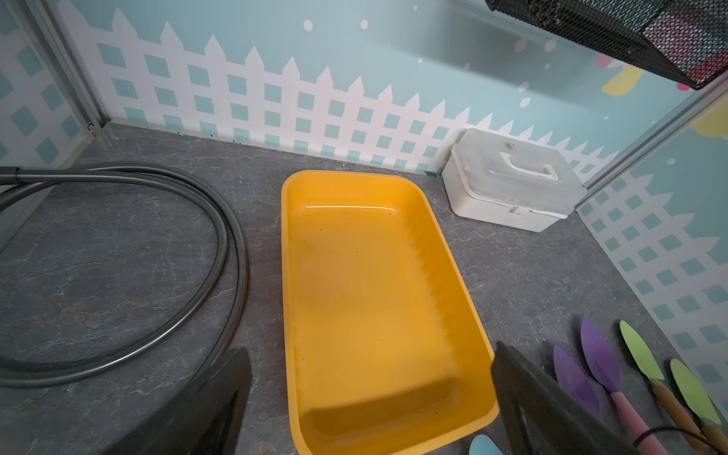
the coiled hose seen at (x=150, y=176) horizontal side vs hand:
Left
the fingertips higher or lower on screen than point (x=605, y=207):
Lower
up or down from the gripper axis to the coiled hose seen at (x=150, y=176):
Down
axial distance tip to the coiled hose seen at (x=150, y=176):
0.305 m
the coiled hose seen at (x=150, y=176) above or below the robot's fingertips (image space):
Above
